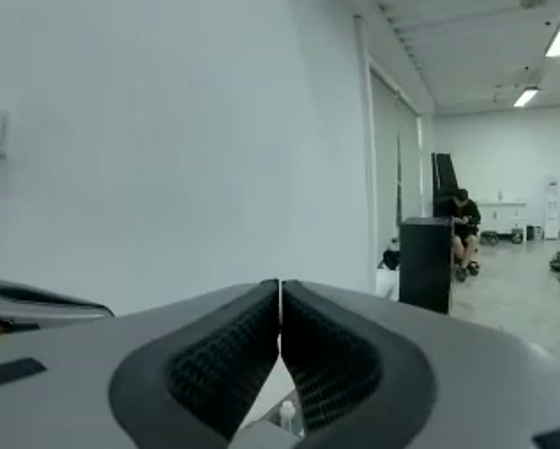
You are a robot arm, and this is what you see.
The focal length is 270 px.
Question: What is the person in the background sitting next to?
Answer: A black box-shaped object

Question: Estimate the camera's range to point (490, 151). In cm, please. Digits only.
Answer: 421

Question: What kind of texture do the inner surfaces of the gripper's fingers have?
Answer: A grid-like, ribbed texture

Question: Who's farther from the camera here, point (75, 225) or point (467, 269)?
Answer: point (467, 269)

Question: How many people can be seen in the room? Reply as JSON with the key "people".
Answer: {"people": 1}

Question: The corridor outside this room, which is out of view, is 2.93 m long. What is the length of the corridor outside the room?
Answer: The corridor outside the room is 2.93 m long.

